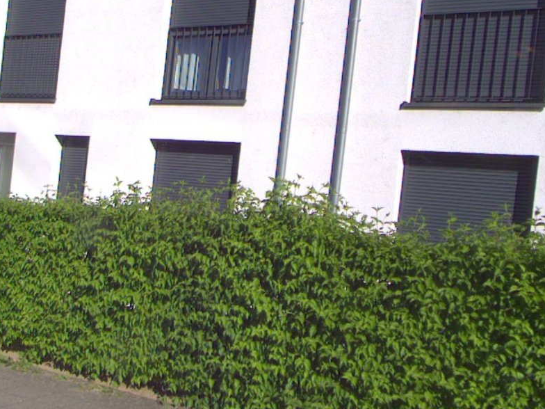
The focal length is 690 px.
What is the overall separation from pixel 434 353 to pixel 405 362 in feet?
0.71

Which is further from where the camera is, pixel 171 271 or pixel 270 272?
pixel 171 271

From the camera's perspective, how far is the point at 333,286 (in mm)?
4720

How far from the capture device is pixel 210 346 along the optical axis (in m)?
5.08

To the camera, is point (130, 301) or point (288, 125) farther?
point (288, 125)

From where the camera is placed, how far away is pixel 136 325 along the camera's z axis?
5.46m

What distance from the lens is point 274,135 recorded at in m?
8.98

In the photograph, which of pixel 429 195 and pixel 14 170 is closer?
pixel 429 195

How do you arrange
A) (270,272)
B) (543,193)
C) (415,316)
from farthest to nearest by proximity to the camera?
(543,193), (270,272), (415,316)

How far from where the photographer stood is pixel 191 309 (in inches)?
206

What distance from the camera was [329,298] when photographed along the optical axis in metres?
4.84

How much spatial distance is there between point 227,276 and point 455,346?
162cm

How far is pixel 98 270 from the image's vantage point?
5.59 meters

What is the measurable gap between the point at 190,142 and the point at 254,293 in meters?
4.82

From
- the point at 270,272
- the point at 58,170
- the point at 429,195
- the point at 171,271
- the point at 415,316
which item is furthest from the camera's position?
the point at 58,170

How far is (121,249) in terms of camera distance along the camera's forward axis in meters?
5.57

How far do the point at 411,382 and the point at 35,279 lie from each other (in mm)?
3333

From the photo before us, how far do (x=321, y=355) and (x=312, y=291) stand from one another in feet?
1.39

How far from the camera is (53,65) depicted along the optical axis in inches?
423

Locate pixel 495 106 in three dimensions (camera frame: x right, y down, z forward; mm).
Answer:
(2384, -1011, 7970)

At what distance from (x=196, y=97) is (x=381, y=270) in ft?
18.4

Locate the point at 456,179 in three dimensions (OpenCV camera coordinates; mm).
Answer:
(2072, -264, 8284)

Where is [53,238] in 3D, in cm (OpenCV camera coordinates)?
(-195, 28, 588)
